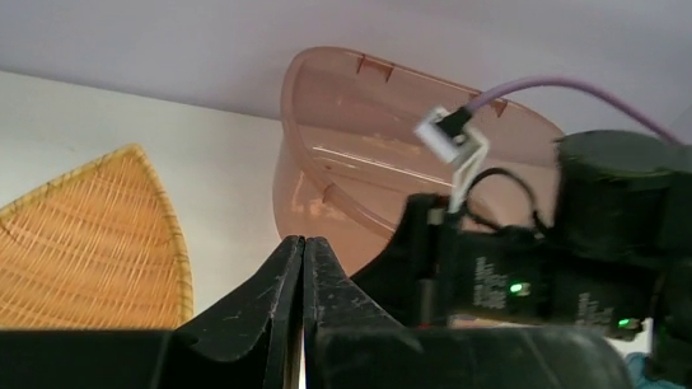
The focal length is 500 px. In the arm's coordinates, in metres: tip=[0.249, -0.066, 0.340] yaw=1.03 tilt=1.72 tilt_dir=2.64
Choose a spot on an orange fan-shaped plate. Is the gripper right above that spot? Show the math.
Orange fan-shaped plate: at (85, 252)
Where the gripper would land: below the picture
Offset right in the picture ≈ -0.137 m
Offset up in the picture ≈ 0.219 m
Picture right, in the arm's axes = (cos(yaw), sin(yaw)) = (cos(1.03), sin(1.03)) = (0.515, 0.857)
Picture up, in the arm's axes = (-sin(yaw), cos(yaw)) = (-0.857, 0.515)
Move = offset right · picture right + offset up · picture up = -0.137 · (0.515, 0.857) + 0.219 · (-0.857, 0.515) = (-0.258, -0.005) m
Goal = tip + move = (0.249, -0.066) + (-0.258, -0.005) = (-0.009, -0.071) m
Distance to move = √((-0.258)² + (-0.005)²) = 0.258 m
Lined up (within 0.02 m)? 0.258 ≥ 0.02, so no
